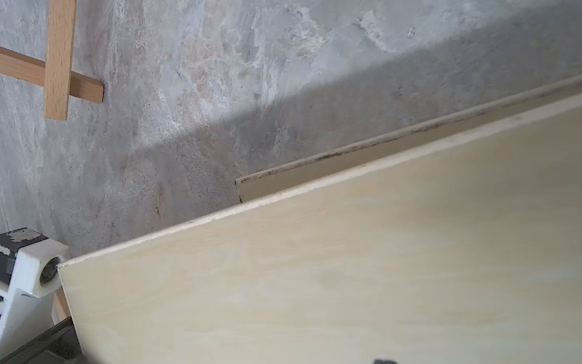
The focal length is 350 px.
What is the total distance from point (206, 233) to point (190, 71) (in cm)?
14.5

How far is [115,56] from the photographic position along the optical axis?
31.5cm

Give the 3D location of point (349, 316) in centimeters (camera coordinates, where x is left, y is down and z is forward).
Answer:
(-2.4, 5.5, 16.3)

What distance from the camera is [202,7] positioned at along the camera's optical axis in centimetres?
24.7

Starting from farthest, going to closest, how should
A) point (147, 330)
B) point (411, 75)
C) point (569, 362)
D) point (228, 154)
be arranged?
1. point (228, 154)
2. point (147, 330)
3. point (411, 75)
4. point (569, 362)

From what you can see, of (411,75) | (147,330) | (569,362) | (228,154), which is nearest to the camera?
(569,362)

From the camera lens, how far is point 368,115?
20.3 cm

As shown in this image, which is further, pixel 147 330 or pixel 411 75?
pixel 147 330

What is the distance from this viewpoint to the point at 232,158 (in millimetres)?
262

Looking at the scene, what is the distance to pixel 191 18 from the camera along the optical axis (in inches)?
10.01

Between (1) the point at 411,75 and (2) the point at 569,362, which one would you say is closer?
(2) the point at 569,362

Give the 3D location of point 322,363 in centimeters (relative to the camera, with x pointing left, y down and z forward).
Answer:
(-1.3, 7.9, 17.3)

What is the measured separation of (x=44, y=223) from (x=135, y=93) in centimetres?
32.5

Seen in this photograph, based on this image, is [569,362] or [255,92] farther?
[255,92]

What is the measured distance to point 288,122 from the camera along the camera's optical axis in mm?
230

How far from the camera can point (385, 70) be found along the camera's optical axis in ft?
0.636

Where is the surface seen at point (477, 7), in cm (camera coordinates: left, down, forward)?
(-8.0, -7.2, 16.9)

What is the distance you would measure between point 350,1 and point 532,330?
0.536 ft

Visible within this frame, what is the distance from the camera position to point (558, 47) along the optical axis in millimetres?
159

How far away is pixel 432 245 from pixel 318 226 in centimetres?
5.2

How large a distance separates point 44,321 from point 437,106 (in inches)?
11.92

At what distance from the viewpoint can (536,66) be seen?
16.4 cm

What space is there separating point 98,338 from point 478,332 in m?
0.226
